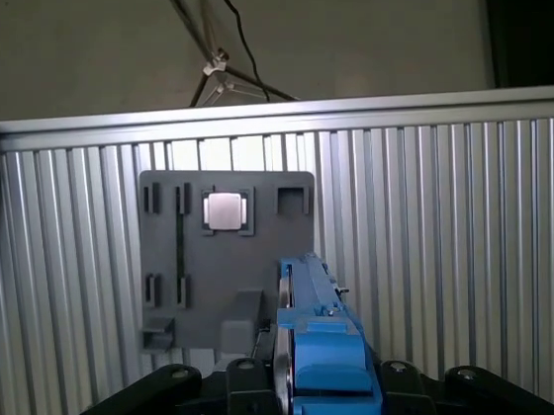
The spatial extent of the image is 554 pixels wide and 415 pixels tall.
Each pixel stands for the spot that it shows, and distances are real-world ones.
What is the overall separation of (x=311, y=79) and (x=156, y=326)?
100.7cm

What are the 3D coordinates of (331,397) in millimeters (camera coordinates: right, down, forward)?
(15, 51, 103)

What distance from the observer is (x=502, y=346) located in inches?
18.63

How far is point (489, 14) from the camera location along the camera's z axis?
1.26 metres

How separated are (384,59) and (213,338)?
1.09 metres

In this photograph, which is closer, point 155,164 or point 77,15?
point 155,164

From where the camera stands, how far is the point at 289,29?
1.25 meters

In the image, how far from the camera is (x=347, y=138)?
1.535 feet

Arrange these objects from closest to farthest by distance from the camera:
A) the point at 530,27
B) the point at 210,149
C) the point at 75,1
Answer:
the point at 210,149, the point at 530,27, the point at 75,1

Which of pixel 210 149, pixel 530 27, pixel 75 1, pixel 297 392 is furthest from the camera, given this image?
pixel 75 1

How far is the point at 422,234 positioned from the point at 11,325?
0.51 m

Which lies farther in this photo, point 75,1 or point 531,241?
point 75,1

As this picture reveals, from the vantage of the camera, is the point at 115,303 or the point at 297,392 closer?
the point at 297,392

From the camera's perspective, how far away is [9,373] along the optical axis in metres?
0.47

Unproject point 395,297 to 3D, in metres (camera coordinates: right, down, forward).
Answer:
(0.143, 0.110, 0.470)

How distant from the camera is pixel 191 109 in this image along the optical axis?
0.47 m

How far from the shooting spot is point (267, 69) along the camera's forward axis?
125.4 cm

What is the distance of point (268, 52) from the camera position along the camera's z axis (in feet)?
4.11

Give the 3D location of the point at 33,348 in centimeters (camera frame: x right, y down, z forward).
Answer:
(-29.9, 17.3, 47.0)

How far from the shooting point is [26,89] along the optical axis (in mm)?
1276

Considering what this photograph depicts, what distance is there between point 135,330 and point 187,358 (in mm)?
72

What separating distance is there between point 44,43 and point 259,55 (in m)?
0.70

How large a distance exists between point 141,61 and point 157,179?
964 millimetres
